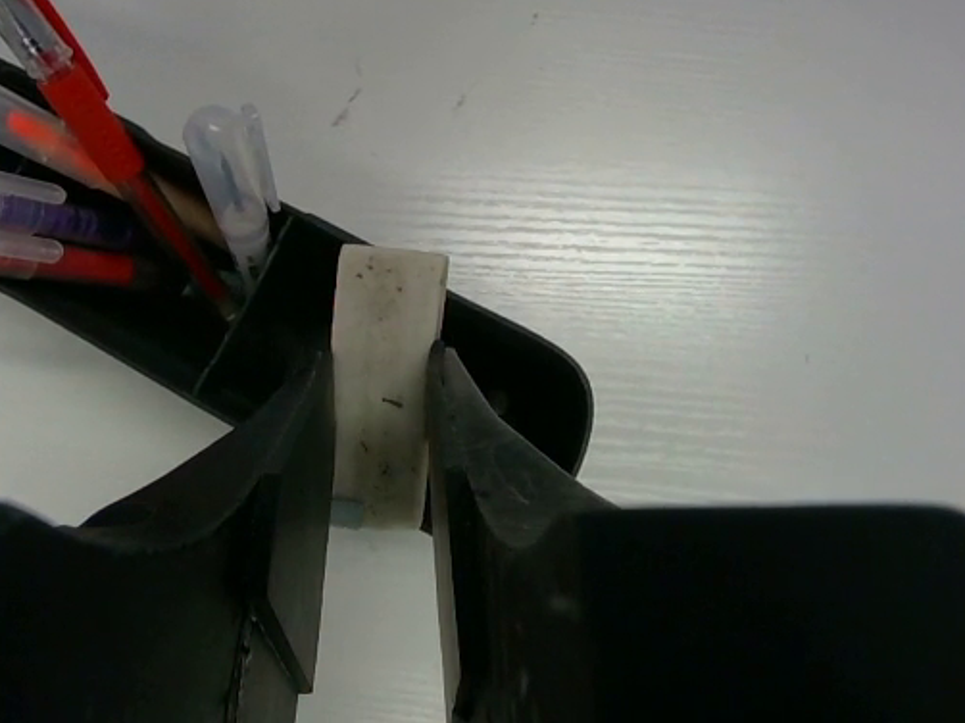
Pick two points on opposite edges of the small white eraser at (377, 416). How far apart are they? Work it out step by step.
True size ~ 5.4 cm
Opposite edges: (367, 523), (394, 250)
Size in pixels = sqrt((394 - 367)**2 + (523 - 250)**2) = 274 px
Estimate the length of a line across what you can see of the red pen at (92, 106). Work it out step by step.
True size ~ 1.1 cm
Opposite edges: (67, 125), (106, 96)
Size in pixels = sqrt((106 - 67)**2 + (125 - 96)**2) = 49 px
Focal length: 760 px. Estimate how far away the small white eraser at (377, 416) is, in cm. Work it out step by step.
Distance from the camera = focal length * true size / size in pixels = 760 * 5.4 / 274 = 15.0 cm
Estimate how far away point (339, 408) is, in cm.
14.6
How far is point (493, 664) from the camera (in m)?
0.062
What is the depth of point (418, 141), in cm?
28.4
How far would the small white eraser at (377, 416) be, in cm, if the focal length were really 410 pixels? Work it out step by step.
Distance from the camera = focal length * true size / size in pixels = 410 * 5.4 / 274 = 8.1 cm
